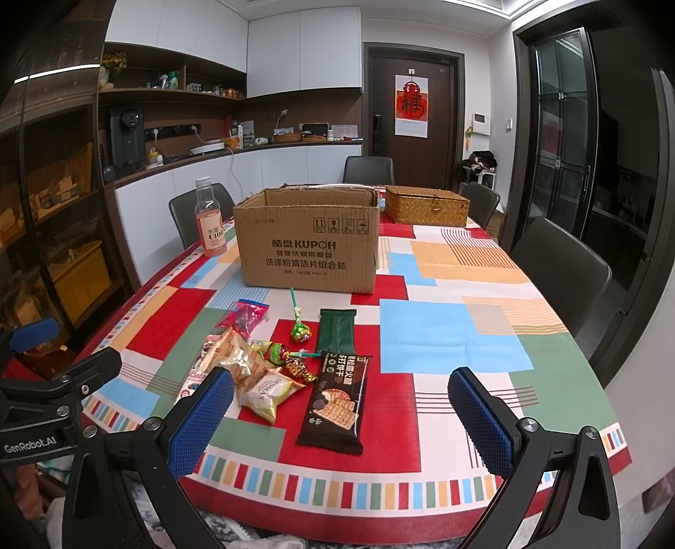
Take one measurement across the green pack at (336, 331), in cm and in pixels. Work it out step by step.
Real size ≈ 4.8 cm
Edge pixels: (318, 331), (353, 331)
Apparent size = 353 - 318 = 35 px
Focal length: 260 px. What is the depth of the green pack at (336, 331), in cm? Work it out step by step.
Depth = focal length · real size / apparent size = 260 · 4.8 / 35 = 35.7 cm
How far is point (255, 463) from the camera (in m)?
0.201
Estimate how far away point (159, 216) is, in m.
1.011
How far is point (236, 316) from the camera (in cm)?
34.9
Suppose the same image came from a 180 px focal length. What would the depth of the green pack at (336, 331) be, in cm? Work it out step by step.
Depth = focal length · real size / apparent size = 180 · 4.8 / 35 = 24.7 cm
